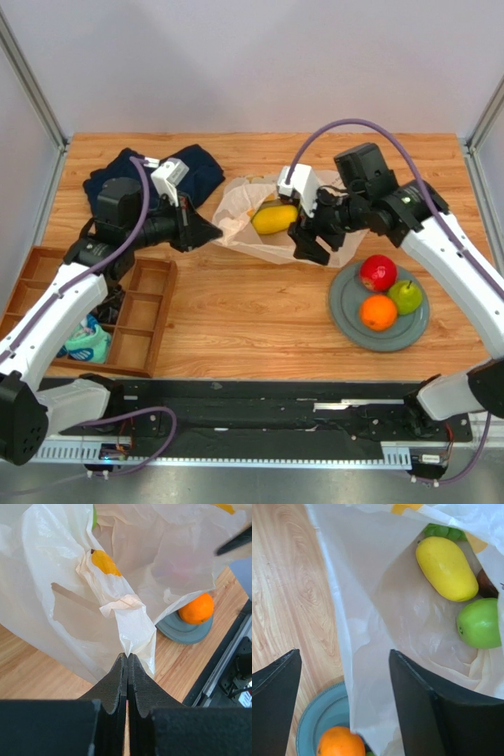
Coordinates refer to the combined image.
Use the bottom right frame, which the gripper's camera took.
Query: Tell me the sideways offset of the yellow fruit at (446, 568) relative to the end effector. In cm, please. Answer in a sentence.
Result: The lateral shift required before the jaws line up with the yellow fruit at (446, 568) is 15.1 cm to the right.
Query: Find the left/right offset of the green apple at (479, 623) relative to the tips of the gripper. In cm, please. Answer in a sentence.
Result: I need to move sideways to line up with the green apple at (479, 623), and the move is 19.7 cm to the right.
Query: camera to the yellow fruit at (446, 568) distance pls
In cm, please. Answer in a sentence.
Result: The estimated depth of the yellow fruit at (446, 568) from the camera is 33.7 cm.
Query: remaining fingertip advance to the green apple at (479, 623)? In cm, please. Answer in a sentence.
Result: The axial distance from the jaws to the green apple at (479, 623) is 13.5 cm.
